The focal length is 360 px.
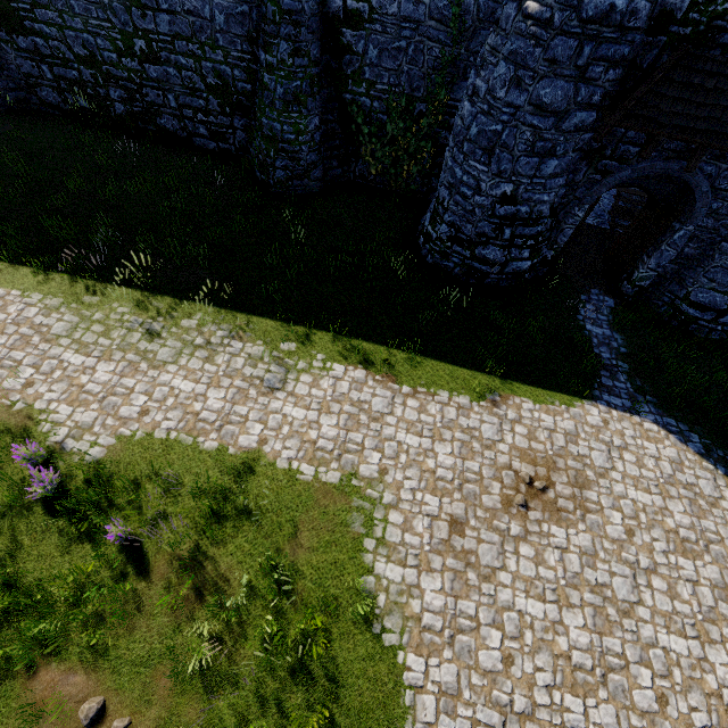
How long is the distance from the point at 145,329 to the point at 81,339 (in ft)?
4.74

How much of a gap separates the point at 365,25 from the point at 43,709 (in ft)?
55.4

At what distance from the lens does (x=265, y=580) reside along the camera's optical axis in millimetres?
6598

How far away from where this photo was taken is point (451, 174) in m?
10.7

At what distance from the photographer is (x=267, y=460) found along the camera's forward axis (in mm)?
7926

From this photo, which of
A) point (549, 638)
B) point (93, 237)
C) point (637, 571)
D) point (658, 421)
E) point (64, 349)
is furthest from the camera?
point (93, 237)

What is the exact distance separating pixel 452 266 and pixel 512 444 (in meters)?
6.25

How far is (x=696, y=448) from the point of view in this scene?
959 centimetres

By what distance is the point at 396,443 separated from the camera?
8.50 meters

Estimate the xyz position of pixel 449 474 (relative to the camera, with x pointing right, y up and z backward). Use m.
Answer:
(1.94, -2.50, -8.22)

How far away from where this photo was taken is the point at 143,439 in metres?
7.89

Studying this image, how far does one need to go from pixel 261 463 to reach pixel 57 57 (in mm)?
17300

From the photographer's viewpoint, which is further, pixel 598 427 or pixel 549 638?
pixel 598 427

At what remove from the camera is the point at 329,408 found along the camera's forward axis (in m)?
8.80

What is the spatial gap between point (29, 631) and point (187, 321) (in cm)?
679

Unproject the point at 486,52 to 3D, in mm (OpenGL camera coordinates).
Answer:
(2981, 7585, -8875)

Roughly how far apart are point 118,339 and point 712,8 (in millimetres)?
14909

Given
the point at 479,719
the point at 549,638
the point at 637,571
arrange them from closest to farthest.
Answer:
the point at 479,719, the point at 549,638, the point at 637,571

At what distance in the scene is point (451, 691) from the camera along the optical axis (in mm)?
6137

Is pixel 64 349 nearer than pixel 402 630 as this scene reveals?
No

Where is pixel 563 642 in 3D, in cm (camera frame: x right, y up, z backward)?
(368, -512, -671)

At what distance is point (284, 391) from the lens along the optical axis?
9008mm
